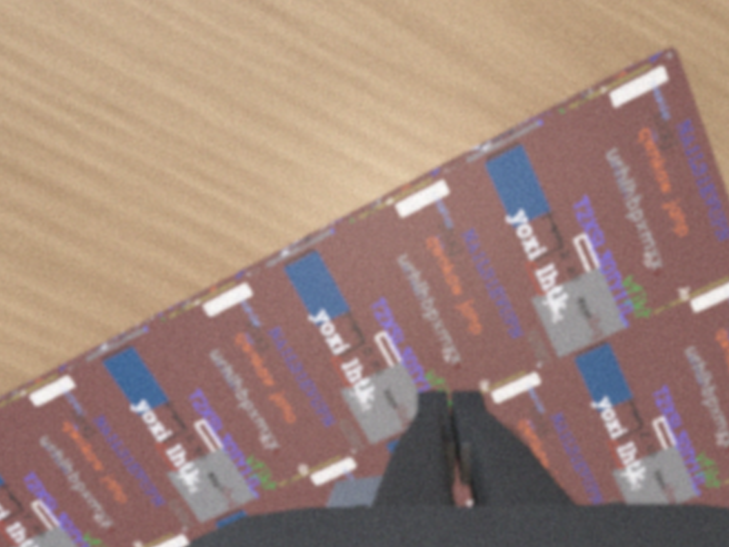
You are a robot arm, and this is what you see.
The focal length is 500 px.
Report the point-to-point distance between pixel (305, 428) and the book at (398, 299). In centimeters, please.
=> About 4.8 centimetres.
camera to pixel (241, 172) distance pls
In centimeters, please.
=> About 15.7 centimetres.
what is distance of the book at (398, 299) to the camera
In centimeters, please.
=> About 13.7 centimetres.
